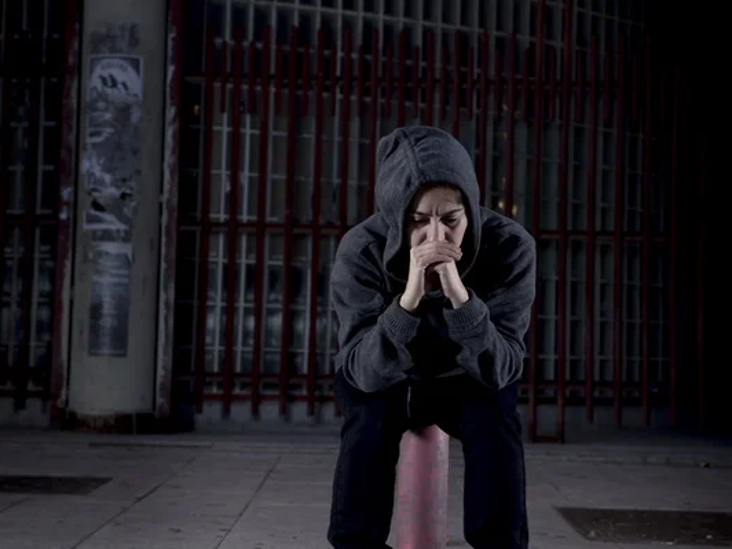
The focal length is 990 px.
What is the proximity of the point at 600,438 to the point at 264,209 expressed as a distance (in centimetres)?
336

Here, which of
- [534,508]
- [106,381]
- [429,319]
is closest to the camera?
[429,319]

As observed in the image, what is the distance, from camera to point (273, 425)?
8374mm

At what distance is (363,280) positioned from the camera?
8.99ft

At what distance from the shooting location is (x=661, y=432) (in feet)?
28.7

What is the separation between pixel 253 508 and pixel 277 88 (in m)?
4.01

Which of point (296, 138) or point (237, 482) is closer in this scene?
point (237, 482)

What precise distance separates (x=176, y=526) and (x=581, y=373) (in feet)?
18.1

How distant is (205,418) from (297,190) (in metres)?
2.10

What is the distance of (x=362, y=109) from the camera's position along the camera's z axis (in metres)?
8.46

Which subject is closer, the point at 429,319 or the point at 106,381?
the point at 429,319

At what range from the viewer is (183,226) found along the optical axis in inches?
317

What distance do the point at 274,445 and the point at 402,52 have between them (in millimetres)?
3174

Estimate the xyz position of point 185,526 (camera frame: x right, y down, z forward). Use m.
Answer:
(-0.80, 1.12, 4.39)

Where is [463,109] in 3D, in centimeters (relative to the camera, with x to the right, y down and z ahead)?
(92, -157, 939)

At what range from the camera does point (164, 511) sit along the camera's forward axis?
4751mm

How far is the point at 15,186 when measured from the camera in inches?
341

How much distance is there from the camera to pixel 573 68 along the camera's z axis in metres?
9.29

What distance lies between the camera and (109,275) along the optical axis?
780 cm

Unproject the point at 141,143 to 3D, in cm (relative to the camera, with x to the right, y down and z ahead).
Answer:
(-179, -104, 787)

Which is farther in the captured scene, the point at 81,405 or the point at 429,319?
the point at 81,405

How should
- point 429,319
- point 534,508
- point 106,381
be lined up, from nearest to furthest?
point 429,319 < point 534,508 < point 106,381

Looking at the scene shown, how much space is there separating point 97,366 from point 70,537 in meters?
3.84
